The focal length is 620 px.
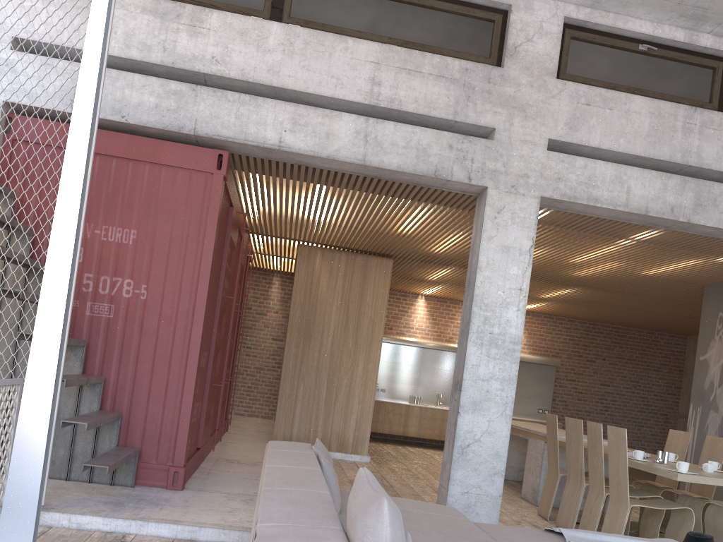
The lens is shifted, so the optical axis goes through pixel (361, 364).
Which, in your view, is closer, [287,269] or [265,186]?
[265,186]

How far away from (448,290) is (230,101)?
25.2 feet

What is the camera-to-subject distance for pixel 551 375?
13.7 m

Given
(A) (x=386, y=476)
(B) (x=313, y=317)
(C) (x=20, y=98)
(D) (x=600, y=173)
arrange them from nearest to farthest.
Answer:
(C) (x=20, y=98), (D) (x=600, y=173), (A) (x=386, y=476), (B) (x=313, y=317)

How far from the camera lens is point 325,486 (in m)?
2.95

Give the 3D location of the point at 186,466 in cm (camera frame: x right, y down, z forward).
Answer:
(-159, 93, 565)

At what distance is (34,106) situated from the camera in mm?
5304

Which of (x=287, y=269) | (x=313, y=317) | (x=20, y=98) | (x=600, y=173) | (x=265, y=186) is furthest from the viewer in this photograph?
(x=287, y=269)

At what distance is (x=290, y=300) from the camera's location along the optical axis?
13411 mm

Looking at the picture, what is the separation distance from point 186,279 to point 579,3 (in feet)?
14.9

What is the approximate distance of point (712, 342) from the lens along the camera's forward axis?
28.0 ft

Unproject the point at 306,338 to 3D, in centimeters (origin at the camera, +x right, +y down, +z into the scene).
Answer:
(-84, -40, 949)

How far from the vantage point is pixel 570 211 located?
20.4 feet

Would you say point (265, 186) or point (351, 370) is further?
point (351, 370)

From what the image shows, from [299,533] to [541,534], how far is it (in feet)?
8.30

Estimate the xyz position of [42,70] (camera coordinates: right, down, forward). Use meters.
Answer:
(-2.74, -2.52, 5.31)

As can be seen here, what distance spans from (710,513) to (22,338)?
19.8 feet

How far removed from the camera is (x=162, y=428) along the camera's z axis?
5561 millimetres

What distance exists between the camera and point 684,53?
6.17 meters

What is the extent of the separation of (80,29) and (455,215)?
406 centimetres

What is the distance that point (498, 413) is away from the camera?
584cm

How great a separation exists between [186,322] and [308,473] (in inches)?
111

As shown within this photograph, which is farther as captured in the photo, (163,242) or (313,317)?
(313,317)
